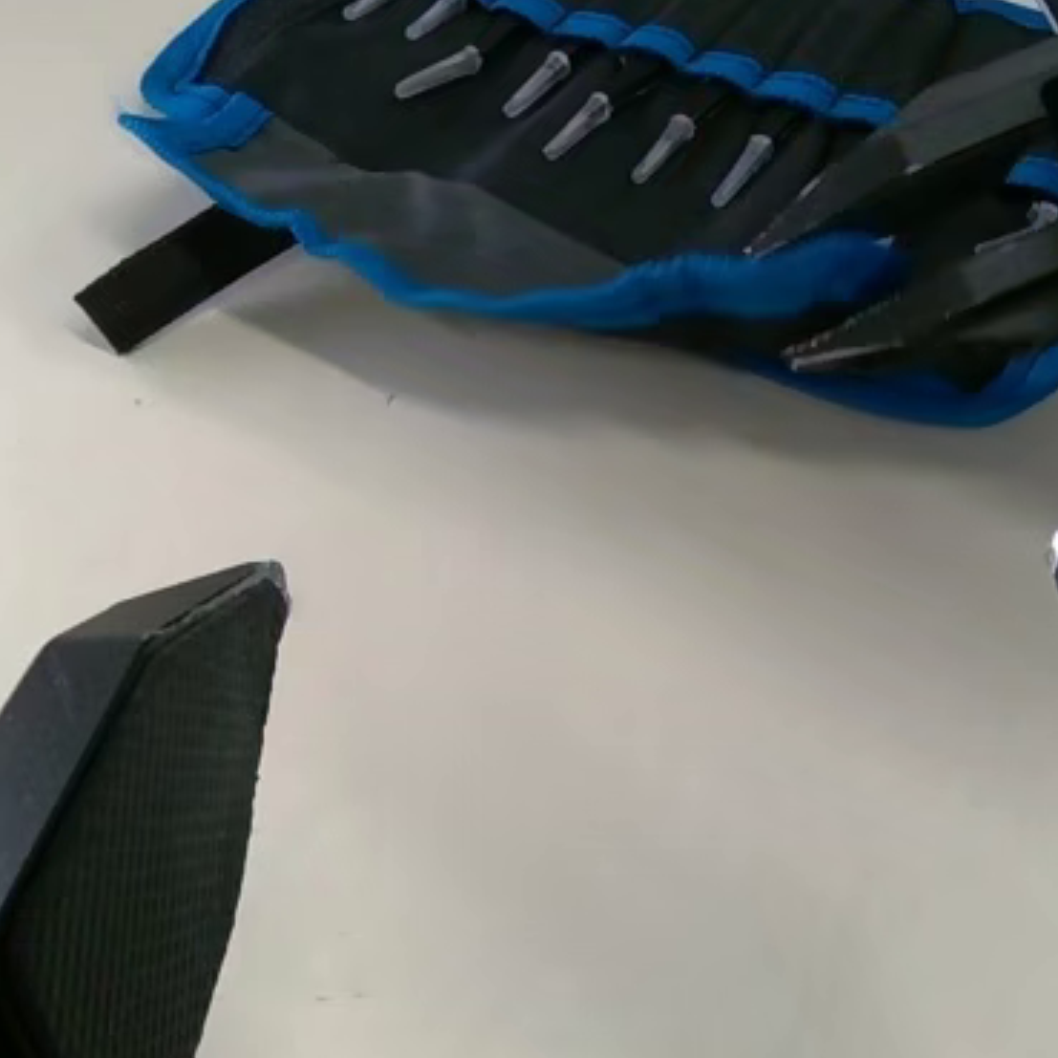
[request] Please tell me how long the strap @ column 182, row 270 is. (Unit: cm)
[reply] 4.1 cm
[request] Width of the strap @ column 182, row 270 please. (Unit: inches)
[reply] 0.7 in
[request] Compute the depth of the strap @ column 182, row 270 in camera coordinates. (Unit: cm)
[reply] 23.9 cm
